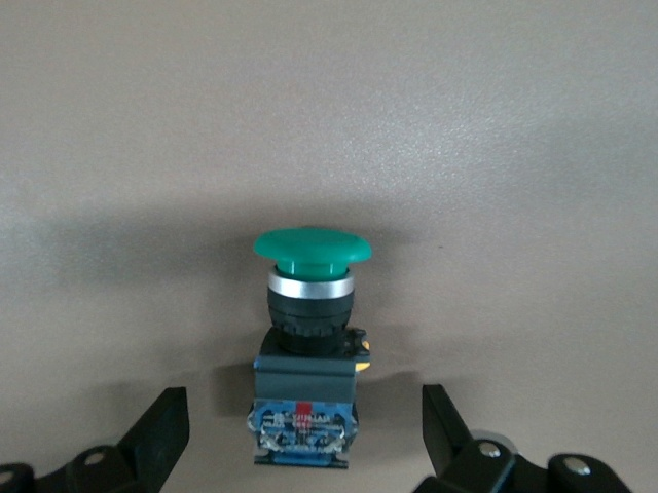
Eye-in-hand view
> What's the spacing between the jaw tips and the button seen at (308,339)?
approx 41 mm
